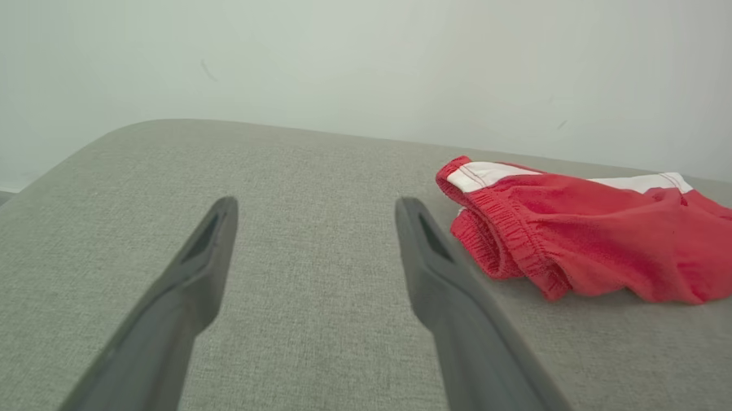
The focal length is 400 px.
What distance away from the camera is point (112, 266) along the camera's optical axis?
24.3 cm

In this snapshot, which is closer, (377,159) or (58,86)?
(377,159)

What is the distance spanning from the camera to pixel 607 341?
254 mm

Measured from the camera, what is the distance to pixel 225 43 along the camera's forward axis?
556 millimetres

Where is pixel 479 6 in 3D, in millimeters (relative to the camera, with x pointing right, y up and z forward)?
(156, 273, 545)

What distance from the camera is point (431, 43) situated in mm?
570

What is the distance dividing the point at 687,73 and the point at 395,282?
61.9 centimetres

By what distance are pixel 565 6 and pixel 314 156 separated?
423mm

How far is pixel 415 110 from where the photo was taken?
0.623 meters

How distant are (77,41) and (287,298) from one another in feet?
1.939

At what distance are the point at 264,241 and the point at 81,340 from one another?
0.121m

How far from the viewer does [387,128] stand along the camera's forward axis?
63.7 cm

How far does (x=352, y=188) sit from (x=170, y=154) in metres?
0.187

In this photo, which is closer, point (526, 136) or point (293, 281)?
point (293, 281)

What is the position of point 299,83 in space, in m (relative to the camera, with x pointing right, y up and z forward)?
(-0.101, 0.188, 0.592)

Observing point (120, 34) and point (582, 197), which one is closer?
point (582, 197)

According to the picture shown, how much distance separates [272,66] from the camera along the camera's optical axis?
0.576m

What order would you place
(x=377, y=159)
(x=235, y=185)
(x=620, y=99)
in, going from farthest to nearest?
1. (x=620, y=99)
2. (x=377, y=159)
3. (x=235, y=185)

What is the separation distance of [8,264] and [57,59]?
492mm

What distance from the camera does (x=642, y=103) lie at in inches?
25.00

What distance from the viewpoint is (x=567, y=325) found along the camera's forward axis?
258 millimetres

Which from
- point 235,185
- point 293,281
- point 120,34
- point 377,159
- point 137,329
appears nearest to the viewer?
point 137,329

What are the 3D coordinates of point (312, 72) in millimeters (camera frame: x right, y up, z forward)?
(-80, 202, 584)
